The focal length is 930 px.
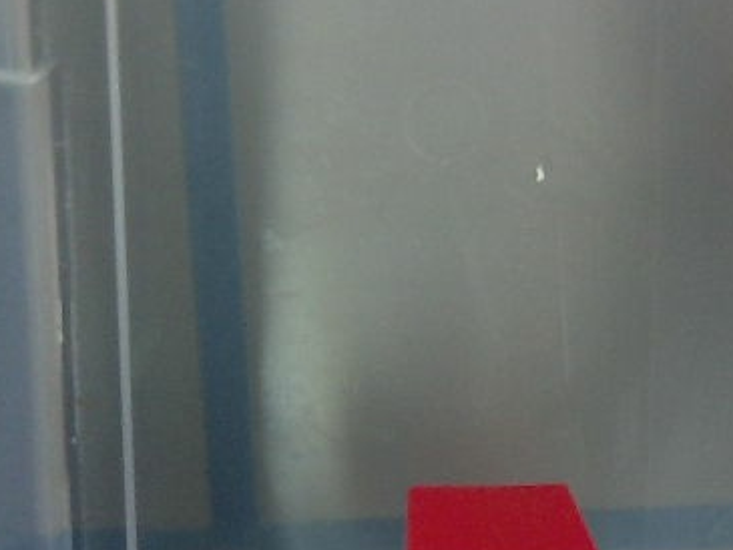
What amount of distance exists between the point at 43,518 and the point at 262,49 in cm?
10.8

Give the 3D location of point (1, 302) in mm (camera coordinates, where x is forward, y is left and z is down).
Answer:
(192, 73, 6)

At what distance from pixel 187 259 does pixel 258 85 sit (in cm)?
3.8

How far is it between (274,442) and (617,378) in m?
0.073

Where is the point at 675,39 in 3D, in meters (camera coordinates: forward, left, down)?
(0.184, -0.062, -0.047)

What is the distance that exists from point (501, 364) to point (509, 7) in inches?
2.83

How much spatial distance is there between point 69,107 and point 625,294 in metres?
0.119

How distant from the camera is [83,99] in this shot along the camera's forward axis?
0.193m

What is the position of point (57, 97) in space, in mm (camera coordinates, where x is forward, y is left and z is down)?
(193, 62, -35)

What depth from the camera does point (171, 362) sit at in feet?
0.643

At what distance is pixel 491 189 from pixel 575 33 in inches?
1.38

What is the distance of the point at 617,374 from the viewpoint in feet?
0.625

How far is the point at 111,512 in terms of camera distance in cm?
19.9

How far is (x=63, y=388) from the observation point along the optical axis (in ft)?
0.649

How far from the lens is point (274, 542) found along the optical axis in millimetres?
198

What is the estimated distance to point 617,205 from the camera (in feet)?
0.616

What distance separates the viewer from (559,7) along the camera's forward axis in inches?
7.29

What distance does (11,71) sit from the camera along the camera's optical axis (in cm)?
19.1
